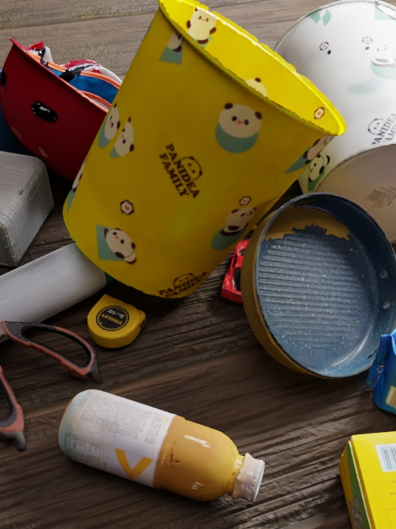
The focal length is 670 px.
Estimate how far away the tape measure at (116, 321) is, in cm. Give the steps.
Endpoints: (88, 313), (138, 335)
True span ≈ 6.0 cm
Span in pixels = √((138 - 88)² + (335 - 313)²) = 55 px
Distance = focal length × true span / span in pixels = 670 × 6.0 / 55 = 73.1 cm
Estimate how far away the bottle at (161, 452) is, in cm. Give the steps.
Endpoints: (62, 416), (260, 483)
True span ≈ 19.4 cm
Span in pixels = √((260 - 62)² + (483 - 416)²) = 209 px
Distance = focal length × true span / span in pixels = 670 × 19.4 / 209 = 62.2 cm
